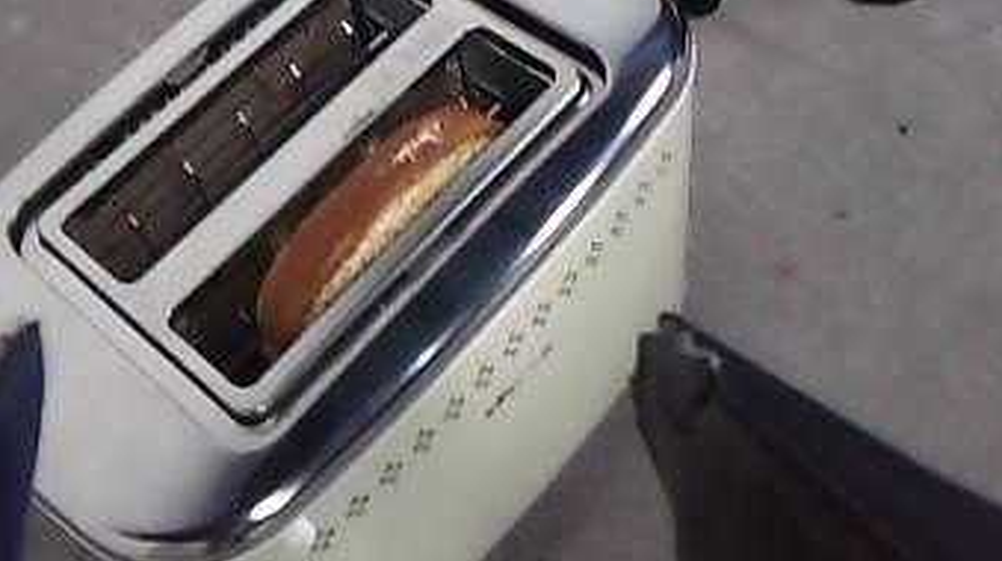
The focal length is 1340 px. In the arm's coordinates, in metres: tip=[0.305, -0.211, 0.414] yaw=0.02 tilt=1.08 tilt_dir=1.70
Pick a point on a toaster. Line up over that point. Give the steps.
Toaster: pixel (533, 361)
Going straight down, the gripper lands: below the image
Gap right in the image ~ 0.004 m
Gap up in the image ~ 0.146 m
Image right, in the arm's axes = (cos(yaw), sin(yaw)) = (cos(0.02), sin(0.02)) = (1.000, 0.020)
Image up, in the arm's axes = (-sin(yaw), cos(yaw)) = (-0.020, 1.000)
Move = gap right * image right + gap up * image up = 0.004 * (1.000, 0.020) + 0.146 * (-0.020, 1.000) = (0.001, 0.146) m
Goal = tip + move = (0.305, -0.211) + (0.001, 0.146) = (0.306, -0.065) m
Distance to move = sqrt(0.001**2 + 0.146**2) = 0.146 m
Lined up before the move (within 0.02 m)? 0.146 >= 0.02, so no
